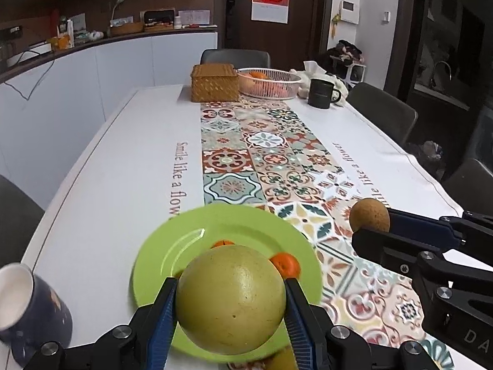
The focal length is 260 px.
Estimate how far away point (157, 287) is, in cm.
27.6
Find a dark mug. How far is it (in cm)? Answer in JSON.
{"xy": [24, 315], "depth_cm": 16.2}
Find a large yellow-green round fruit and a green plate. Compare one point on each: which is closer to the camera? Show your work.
Large yellow-green round fruit: at (231, 300), depth ≈ 9.1 cm
Green plate: at (183, 243), depth ≈ 33.1 cm
Depths: 9.1 < 33.1
Closer: large yellow-green round fruit
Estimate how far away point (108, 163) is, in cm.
50.1
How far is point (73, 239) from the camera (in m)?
0.342
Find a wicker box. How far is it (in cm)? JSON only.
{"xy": [215, 83], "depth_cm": 75.7}
